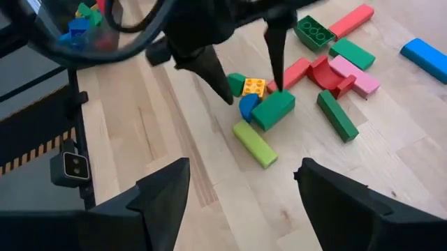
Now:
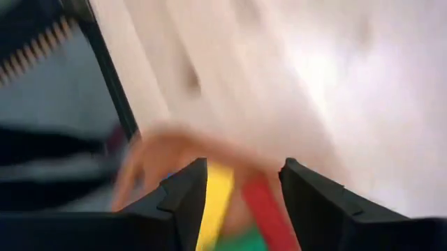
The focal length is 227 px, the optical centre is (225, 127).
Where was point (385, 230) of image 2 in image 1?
on the gripper
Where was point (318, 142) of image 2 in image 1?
out of view
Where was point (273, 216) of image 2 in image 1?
out of view
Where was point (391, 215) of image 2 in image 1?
on the gripper
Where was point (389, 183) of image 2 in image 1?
out of view
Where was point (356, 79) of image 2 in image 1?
out of view
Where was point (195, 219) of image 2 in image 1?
on the gripper
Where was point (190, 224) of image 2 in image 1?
on the gripper
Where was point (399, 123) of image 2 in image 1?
out of view
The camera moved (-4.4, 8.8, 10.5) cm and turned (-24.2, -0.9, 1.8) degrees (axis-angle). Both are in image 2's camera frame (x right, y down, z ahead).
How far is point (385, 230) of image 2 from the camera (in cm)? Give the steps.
In image 1: it moves with the camera, so can't triangulate
Depth: about 4.7 cm
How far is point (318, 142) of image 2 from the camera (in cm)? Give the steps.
In image 1: out of view, so can't triangulate
Depth: about 21.6 cm
